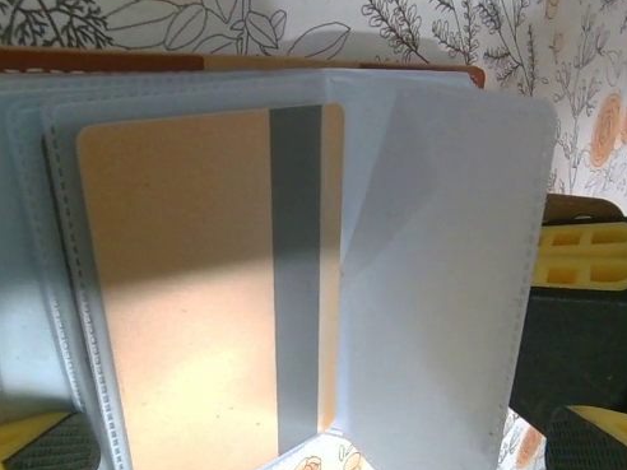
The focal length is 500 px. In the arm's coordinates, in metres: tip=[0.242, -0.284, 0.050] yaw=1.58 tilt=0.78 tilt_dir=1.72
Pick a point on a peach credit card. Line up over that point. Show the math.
Peach credit card: pixel (216, 208)
Going straight down, the gripper lands at: (241, 379)
Gap right in the image ≈ -0.003 m
Gap up in the image ≈ 0.040 m
Image right, in the arm's axes = (cos(yaw), sin(yaw)) = (cos(1.58), sin(1.58)) = (-0.009, 1.000)
Image up, in the arm's axes = (-sin(yaw), cos(yaw)) = (-1.000, -0.009)
Move = gap right × image right + gap up × image up = -0.003 × (-0.009, 1.000) + 0.040 × (-1.000, -0.009) = (-0.040, -0.003) m
Goal = tip + move = (0.242, -0.284) + (-0.040, -0.003) = (0.202, -0.287) m
Distance to move = √((-0.040)² + (-0.003)²) = 0.040 m
Already lined up (within 0.02 m)? 0.040 ≥ 0.02, so no
